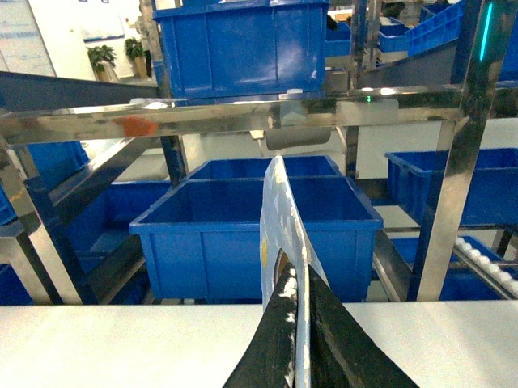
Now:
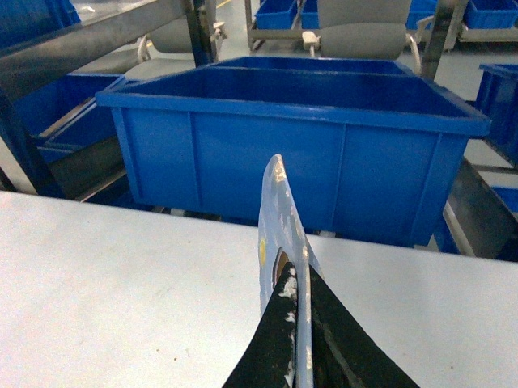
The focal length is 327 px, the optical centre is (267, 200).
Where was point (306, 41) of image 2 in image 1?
[254, 137]
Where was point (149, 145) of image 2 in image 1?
[169, 255]
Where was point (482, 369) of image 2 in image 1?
[401, 367]
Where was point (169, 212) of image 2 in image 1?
[183, 302]
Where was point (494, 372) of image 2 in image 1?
[407, 367]
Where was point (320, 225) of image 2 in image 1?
hidden
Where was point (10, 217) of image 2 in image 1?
[70, 324]
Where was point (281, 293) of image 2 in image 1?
on the gripper
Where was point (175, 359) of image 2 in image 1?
out of view
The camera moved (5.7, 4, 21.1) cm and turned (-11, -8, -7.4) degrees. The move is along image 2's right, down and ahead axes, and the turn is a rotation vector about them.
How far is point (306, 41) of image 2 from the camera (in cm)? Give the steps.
In image 1: (254, 137)
Lens distortion: small
Corrected for the turn = (254, 137) rotated by (11, 8, 7.4) degrees = (313, 70)
Parallax in y = 70 − 41 = 29 px
Pixels from centre = 70 − 200 = -130 px
Depth = (focal length × move down − pixels from centre × move ahead) / parallax = (327 × 4 − (-130) × 21.1) / 29 = (1308 − (-2743)) / 29 = 4051 / 29 = 139.7 cm
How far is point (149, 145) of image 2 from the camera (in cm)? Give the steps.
In image 1: (169, 255)
Lens distortion: small
Corrected for the turn = (169, 255) rotated by (11, 8, 7.4) degrees = (216, 181)
Parallax in x = 216 − 149 = 67 px
Pixels from centre = 216 − 267 = -51 px
Depth = (focal length × move right − pixels from centre × move ahead) / parallax = (327 × 5.7 − (-51) × 21.1) / 67 = (1863.9 − (-1076.1)) / 67 = 2940 / 67 = 43.9 cm
